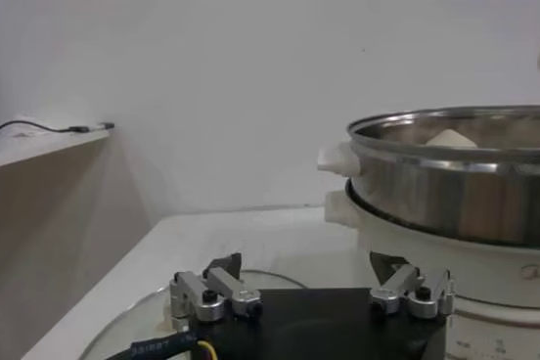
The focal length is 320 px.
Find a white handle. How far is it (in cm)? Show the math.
Pixel: (337, 158)
Opposite edges: (318, 159), (358, 159)
Size in pixels = 358 - 318 = 40 px
True size: about 4.3 cm
Distance = focal length * true size / size in pixels = 320 * 4.3 / 40 = 34.4 cm
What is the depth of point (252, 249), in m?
0.563
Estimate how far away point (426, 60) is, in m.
0.623
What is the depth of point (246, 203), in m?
0.736
